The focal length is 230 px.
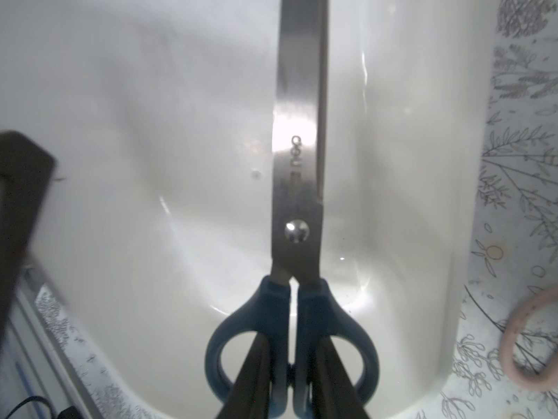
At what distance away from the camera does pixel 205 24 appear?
0.125m

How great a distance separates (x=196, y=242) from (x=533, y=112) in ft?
0.759

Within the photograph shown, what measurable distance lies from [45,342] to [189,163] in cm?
35.1

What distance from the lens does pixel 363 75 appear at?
0.130 m

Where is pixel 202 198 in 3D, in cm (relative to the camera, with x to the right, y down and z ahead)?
(-4.8, -0.7, 15.3)

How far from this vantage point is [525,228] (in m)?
0.135

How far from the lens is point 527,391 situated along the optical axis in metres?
0.127

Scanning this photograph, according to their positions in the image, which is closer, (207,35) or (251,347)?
(251,347)

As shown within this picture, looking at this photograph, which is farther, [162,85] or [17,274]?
[162,85]

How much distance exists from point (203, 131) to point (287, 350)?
0.377 ft

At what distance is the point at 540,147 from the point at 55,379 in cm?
51.6

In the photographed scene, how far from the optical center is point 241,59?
0.126m

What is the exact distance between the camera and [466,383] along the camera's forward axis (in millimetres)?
139

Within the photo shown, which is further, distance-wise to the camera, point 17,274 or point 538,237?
point 538,237

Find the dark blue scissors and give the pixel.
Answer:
(299, 145)

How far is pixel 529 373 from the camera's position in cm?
12.7

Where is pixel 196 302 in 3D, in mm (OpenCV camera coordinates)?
(-58, 62, 171)

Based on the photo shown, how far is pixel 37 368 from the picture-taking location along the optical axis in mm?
316
